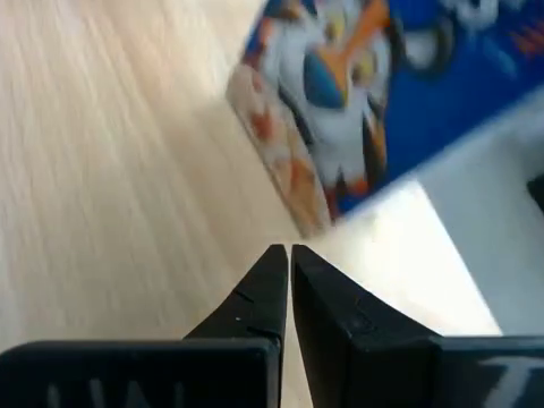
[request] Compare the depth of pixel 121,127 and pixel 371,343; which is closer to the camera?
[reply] pixel 371,343
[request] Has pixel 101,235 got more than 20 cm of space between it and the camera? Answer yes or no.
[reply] no
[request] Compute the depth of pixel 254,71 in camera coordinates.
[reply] 13 cm
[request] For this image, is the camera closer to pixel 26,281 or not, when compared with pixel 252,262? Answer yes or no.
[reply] yes
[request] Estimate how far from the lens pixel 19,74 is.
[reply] 12 cm
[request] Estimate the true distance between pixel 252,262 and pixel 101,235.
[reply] 5 cm
